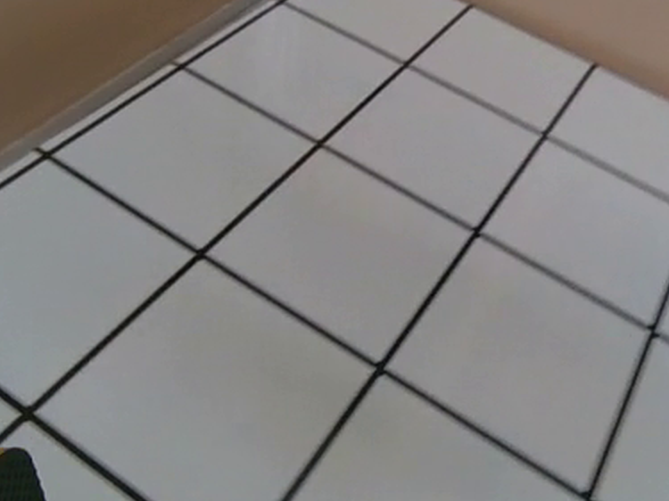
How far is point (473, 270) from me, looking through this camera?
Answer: 13.8 in.
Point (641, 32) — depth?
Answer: 18.1 in.
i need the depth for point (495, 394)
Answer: 12.1 in.
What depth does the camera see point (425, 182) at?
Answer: 15.2 in.
